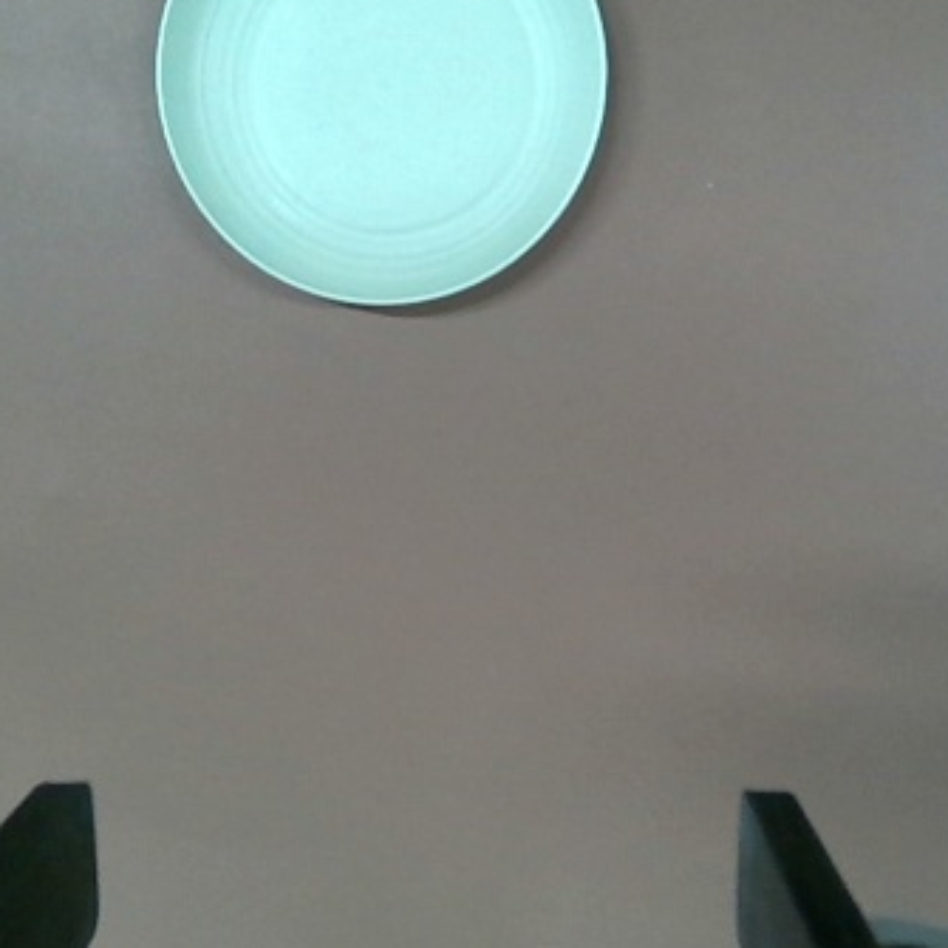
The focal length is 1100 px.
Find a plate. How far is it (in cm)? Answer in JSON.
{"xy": [383, 69], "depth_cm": 56.8}
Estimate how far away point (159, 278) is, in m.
0.59
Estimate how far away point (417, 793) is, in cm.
62.3
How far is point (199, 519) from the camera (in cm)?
60.9
